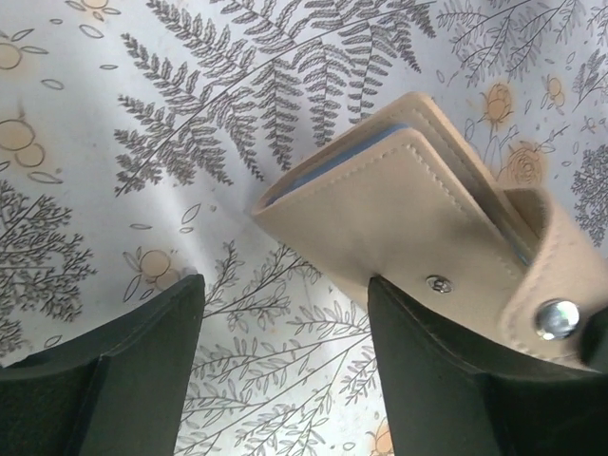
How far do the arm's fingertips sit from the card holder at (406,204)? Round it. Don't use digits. six centimetres
